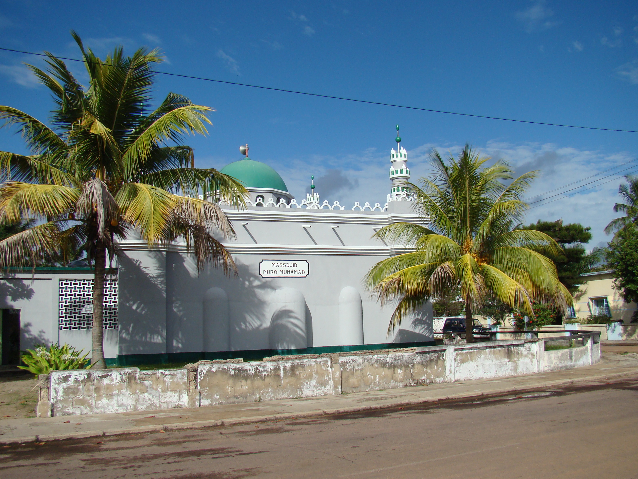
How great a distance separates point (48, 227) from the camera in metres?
12.9

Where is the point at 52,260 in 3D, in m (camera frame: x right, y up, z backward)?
(-7.23, -0.58, -14.54)

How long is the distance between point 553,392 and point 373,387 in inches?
163

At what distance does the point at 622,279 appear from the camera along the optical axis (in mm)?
29965

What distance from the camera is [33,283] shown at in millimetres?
16828

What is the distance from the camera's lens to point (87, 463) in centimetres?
712

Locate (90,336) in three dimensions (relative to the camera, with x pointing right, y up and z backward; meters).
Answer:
(-7.31, -3.09, -17.16)

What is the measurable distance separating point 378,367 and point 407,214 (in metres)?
9.42

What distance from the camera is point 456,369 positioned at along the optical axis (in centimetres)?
1417

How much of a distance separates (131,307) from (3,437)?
8431 mm

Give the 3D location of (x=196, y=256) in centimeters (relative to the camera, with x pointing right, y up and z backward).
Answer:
(-330, -45, -1453)

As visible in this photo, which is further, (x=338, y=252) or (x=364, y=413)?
(x=338, y=252)

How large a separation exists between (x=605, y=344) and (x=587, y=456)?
24.8m

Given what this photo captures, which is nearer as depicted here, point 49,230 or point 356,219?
point 49,230

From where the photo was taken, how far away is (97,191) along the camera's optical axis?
11.8 meters

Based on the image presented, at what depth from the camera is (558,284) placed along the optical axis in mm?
15131

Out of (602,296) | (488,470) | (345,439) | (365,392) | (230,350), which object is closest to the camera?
(488,470)

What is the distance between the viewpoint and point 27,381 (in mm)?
14558

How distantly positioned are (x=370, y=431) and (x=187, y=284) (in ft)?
36.1

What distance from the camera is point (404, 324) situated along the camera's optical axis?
20.7 metres

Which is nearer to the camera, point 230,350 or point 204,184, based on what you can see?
point 204,184

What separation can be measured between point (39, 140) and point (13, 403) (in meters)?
6.14

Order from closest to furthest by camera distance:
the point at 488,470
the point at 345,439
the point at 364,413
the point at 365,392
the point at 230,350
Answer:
the point at 488,470, the point at 345,439, the point at 364,413, the point at 365,392, the point at 230,350
